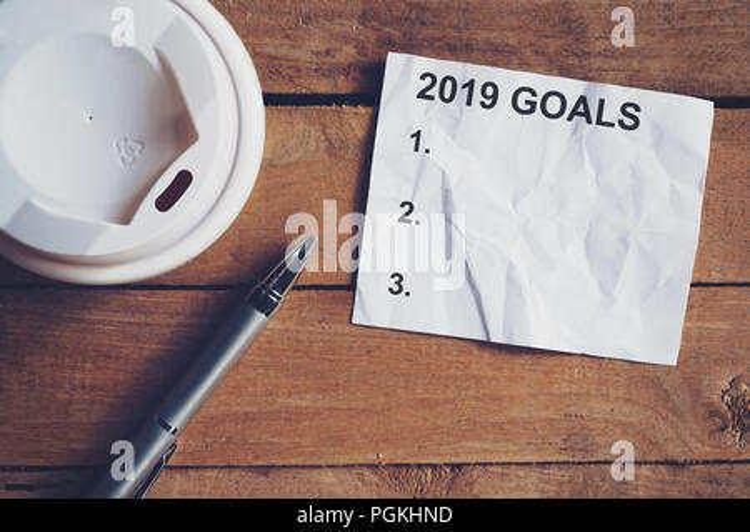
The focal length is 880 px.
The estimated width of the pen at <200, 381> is 1.0 cm.
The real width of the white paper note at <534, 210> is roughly 11.1 cm.
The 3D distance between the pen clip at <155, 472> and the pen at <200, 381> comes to 3.6 cm.
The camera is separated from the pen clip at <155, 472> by 28.9 cm.
